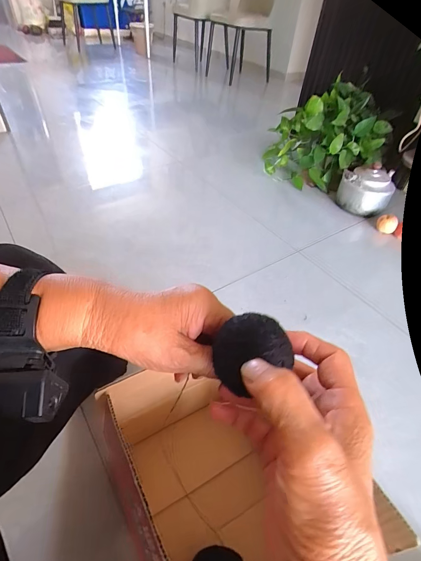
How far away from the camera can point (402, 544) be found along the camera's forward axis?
1.095 feet

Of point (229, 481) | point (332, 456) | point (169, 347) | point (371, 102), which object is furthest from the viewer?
point (371, 102)

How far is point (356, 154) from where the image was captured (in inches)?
50.86

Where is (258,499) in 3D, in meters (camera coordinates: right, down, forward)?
(0.085, 0.388, 0.533)

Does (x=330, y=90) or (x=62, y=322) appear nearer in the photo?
(x=62, y=322)

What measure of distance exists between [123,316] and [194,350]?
0.057 meters

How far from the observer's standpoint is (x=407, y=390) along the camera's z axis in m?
0.680

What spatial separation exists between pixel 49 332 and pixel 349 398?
202 mm

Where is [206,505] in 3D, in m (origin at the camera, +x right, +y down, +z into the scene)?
(-0.007, 0.392, 0.526)

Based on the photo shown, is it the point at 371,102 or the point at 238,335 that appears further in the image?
the point at 371,102

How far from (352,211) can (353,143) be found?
11.55 inches

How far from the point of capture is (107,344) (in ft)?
0.698

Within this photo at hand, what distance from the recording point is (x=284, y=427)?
146 millimetres

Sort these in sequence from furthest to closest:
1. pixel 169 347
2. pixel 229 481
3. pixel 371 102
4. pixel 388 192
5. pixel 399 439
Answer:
pixel 371 102 > pixel 388 192 > pixel 399 439 > pixel 229 481 > pixel 169 347

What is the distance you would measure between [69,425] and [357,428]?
0.598 metres

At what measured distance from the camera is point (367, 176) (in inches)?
46.18

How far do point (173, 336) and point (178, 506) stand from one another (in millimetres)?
467

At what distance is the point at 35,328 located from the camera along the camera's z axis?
0.212 meters

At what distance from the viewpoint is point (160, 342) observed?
20.6cm

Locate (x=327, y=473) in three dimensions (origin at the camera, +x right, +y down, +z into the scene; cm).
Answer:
(5.2, 8.6, 13.3)

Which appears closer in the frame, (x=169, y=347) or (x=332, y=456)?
(x=332, y=456)

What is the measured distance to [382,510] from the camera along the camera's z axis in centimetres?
34.6

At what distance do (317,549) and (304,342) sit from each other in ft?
0.372
